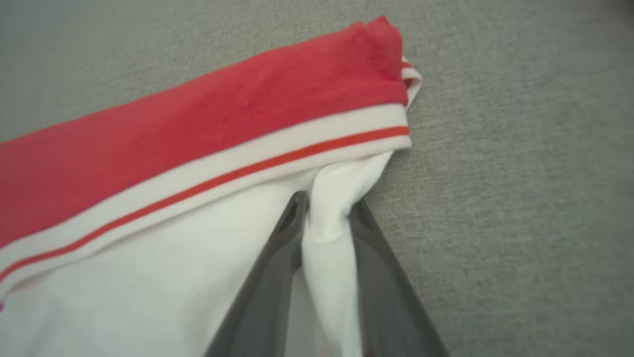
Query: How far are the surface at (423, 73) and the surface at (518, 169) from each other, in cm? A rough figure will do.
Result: 6 cm
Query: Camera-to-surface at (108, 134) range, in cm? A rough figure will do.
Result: 13 cm
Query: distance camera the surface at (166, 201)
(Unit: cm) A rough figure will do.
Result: 11 cm
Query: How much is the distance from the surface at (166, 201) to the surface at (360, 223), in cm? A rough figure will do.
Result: 9 cm
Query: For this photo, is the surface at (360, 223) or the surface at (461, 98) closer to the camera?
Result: the surface at (360, 223)
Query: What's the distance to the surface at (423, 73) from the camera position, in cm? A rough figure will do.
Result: 11 cm
